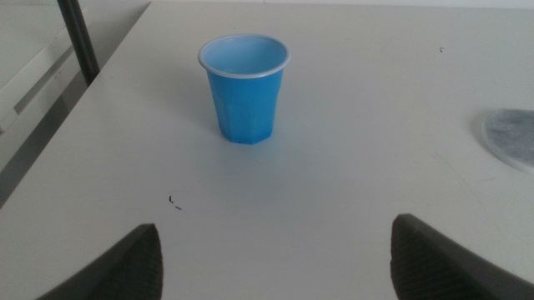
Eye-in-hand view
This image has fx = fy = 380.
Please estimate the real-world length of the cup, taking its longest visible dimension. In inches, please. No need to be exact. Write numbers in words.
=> Four inches.
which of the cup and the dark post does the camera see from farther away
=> The dark post.
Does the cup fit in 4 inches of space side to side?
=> Yes.
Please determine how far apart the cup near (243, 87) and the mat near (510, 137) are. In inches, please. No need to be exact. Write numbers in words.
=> Ten inches.
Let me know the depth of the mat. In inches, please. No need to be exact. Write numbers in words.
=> Fourteen inches.
